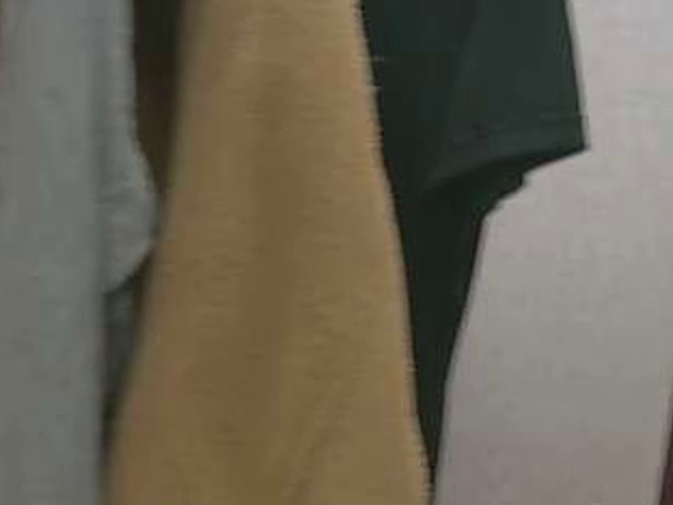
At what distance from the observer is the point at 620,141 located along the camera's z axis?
170.4 centimetres

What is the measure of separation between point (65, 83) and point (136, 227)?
8.5 centimetres

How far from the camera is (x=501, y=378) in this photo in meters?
1.848

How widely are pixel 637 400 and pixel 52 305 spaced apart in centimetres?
149.1

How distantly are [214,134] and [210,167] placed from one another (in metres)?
0.016

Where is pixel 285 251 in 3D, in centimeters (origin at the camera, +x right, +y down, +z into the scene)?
(-2.5, 0.0, 42.5)

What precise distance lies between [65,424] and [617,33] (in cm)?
154.4

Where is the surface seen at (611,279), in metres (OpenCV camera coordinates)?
(0.556, 0.056, 1.714)

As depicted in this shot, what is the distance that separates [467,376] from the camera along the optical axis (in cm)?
188.9

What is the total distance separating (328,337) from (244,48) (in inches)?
5.86

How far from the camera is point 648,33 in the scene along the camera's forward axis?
1675 mm

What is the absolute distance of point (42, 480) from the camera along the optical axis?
16.41 inches

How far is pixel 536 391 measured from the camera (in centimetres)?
180.3

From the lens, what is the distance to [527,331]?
5.955 ft

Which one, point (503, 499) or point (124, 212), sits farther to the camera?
point (503, 499)

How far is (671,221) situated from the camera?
5.414 ft

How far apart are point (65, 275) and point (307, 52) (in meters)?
0.163

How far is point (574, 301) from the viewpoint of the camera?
175.7cm

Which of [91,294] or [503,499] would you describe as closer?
[91,294]

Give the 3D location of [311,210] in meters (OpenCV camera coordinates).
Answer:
(-0.012, -0.020, 0.426)
